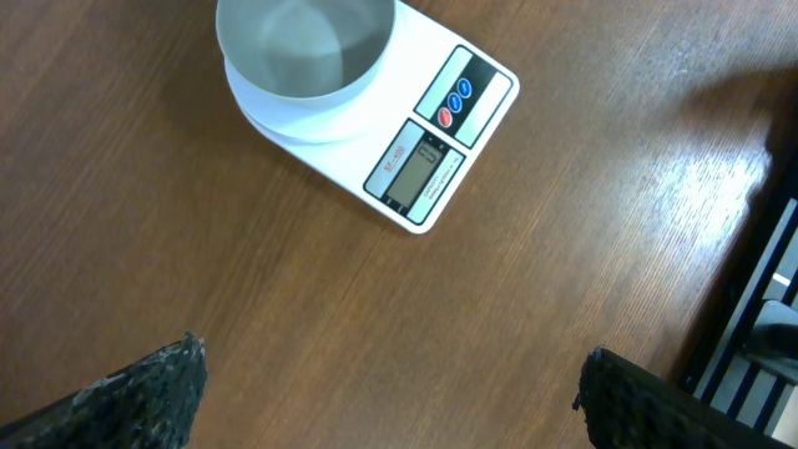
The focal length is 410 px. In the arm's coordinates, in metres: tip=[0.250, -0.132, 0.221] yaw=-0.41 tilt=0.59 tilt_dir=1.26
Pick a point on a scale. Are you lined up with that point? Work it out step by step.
Scale: pixel (394, 144)
Spot straight below the gripper: (417, 304)
Offset right in the image ≈ -0.017 m
Offset up in the image ≈ 0.125 m
Image right, in the arm's axes = (cos(yaw), sin(yaw)) = (cos(-0.41), sin(-0.41)) = (0.917, -0.399)
Image up, in the arm's axes = (-sin(yaw), cos(yaw)) = (0.399, 0.917)
Move = offset right · image right + offset up · image up = -0.017 · (0.917, -0.399) + 0.125 · (0.399, 0.917) = (0.034, 0.121) m
Target = tip + move = (0.250, -0.132) + (0.034, 0.121) = (0.284, -0.011) m
Distance to move = √(0.034² + 0.121²) = 0.126 m
Lined up (within 0.02 m)? 0.126 ≥ 0.02, so no
